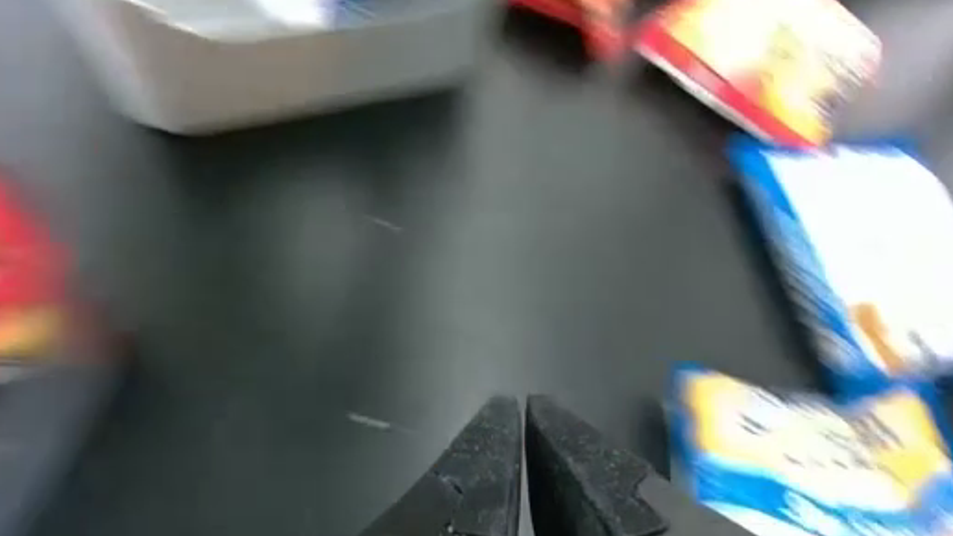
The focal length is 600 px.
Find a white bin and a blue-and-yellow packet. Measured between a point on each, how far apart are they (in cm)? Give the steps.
White bin: pixel (207, 69), depth ~ 24.7 cm
Blue-and-yellow packet: pixel (822, 472), depth ~ 22.4 cm
Difference in the image plane ~ 29.1 cm
Depth difference = 24.7 - 22.4 = 2.3 cm
Distance = sqrt(difference in the image plane**2 + depth difference**2) = sqrt(29.1**2 + 2.3**2) = 29.2 cm
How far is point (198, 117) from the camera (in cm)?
27.1
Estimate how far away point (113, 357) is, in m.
0.231
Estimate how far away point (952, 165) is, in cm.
37.0
